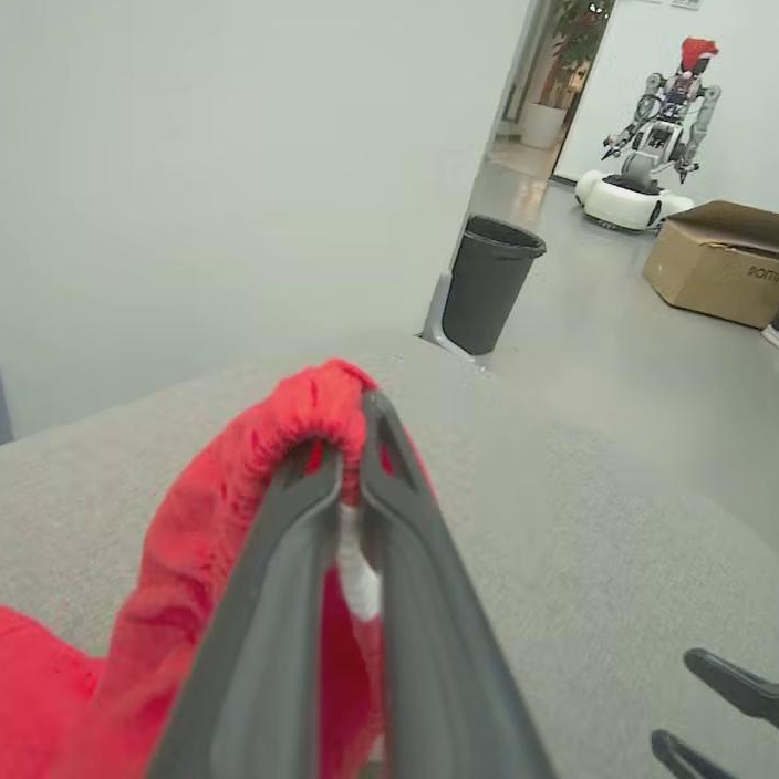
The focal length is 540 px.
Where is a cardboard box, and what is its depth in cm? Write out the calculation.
Position in the image: (724, 267)
Endpoints: (720, 317), (748, 207)
Size in the image = √((748 - 720)² + (317 - 207)²) = 114 px
Real size ≈ 42.7 cm
Distance = focal length × real size / size in the image = 540 × 42.7 / 114 = 202.3 cm
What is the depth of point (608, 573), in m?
0.387
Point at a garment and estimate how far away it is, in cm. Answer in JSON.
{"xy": [54, 712], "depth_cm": 20.9}
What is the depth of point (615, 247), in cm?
281.5
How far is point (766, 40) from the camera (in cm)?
295.9
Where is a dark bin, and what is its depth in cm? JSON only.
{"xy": [497, 252], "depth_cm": 126.7}
